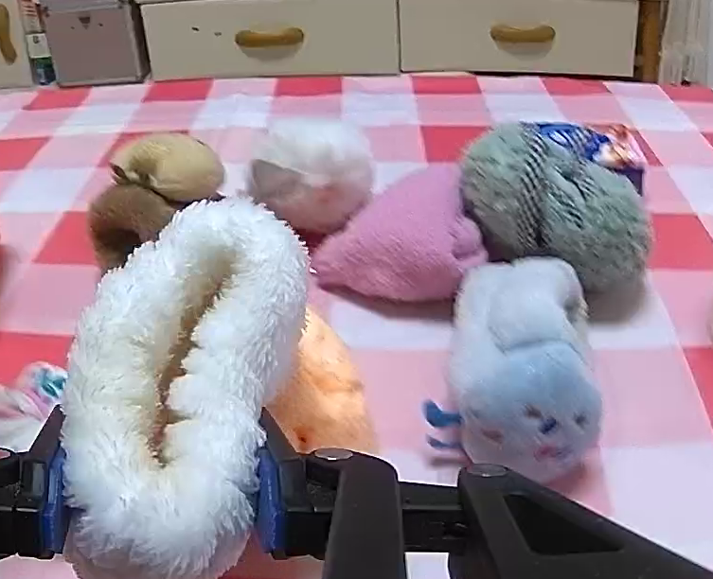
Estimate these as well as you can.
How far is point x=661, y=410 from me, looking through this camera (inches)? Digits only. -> 9.5
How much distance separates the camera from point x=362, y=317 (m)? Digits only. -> 0.285
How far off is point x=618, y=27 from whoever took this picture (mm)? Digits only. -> 1250
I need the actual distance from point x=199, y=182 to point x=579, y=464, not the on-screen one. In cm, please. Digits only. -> 18.3
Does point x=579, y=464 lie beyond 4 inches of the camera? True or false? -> true
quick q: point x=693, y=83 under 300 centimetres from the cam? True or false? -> true
